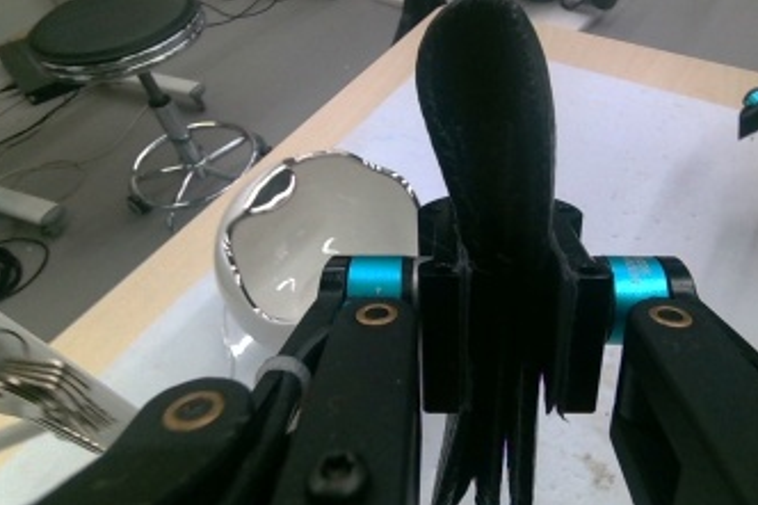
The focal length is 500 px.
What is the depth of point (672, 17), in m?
1.87
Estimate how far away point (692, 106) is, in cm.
52.2
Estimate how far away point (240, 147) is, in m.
1.37
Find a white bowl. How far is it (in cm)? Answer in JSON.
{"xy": [311, 234], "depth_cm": 35.3}
